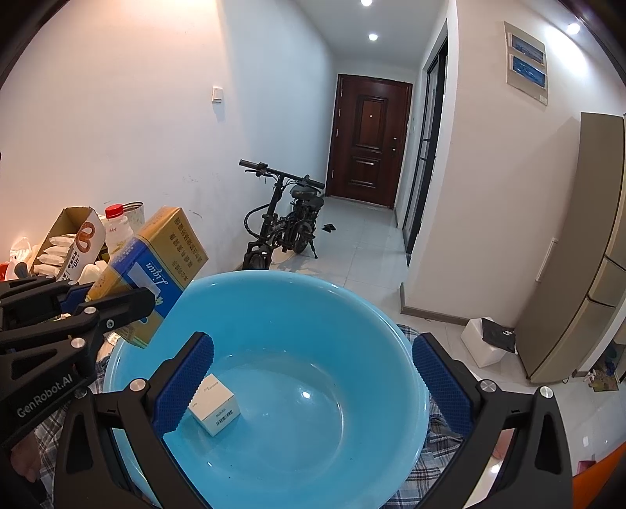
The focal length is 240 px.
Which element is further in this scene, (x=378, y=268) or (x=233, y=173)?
(x=378, y=268)

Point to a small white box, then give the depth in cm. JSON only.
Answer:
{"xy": [214, 403], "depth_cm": 20.6}

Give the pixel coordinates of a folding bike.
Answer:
(282,219)

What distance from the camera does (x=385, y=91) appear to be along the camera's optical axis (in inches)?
113.30

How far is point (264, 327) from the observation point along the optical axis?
0.320 meters

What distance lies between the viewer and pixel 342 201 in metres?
3.808

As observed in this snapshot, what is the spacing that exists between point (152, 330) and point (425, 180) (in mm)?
2390

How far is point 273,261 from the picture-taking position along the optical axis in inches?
78.97

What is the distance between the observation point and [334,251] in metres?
2.289

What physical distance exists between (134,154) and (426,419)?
1.103 metres

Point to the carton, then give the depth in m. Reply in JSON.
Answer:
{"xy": [157, 266], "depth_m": 0.125}

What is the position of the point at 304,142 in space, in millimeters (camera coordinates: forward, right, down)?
(2442, -91, -1358)

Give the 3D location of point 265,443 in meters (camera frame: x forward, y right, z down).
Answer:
(0.215, -0.054, 0.204)

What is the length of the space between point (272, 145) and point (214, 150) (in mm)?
733

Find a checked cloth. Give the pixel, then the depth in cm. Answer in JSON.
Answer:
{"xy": [442, 431], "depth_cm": 22.4}

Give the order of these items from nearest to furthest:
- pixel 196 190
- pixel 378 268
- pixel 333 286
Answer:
pixel 333 286, pixel 196 190, pixel 378 268

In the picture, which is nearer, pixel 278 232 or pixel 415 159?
pixel 278 232

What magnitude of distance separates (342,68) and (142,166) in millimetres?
3574

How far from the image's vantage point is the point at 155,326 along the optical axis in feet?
0.428

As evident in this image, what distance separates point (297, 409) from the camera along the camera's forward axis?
0.257 meters

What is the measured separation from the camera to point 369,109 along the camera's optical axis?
10.157 feet
